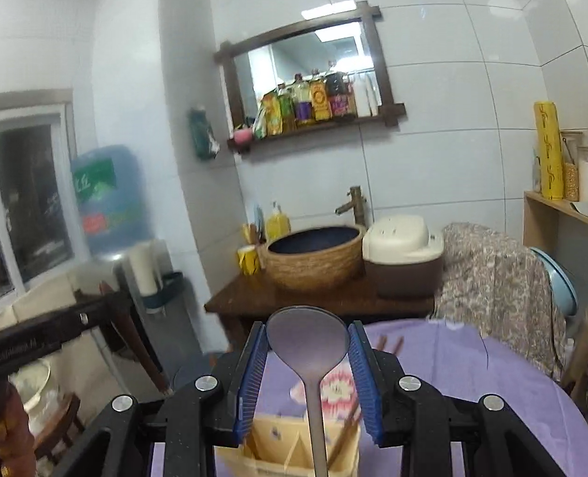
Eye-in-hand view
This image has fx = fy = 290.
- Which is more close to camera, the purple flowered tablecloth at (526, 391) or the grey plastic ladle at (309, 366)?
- the grey plastic ladle
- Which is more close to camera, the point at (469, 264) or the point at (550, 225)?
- the point at (469, 264)
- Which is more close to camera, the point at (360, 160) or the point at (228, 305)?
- the point at (228, 305)
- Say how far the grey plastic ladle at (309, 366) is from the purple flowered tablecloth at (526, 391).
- about 47.8 centimetres
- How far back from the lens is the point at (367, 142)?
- about 110.3 centimetres
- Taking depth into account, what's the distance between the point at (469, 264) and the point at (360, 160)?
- about 62.0 centimetres
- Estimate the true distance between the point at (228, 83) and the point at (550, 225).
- about 160.4 centimetres
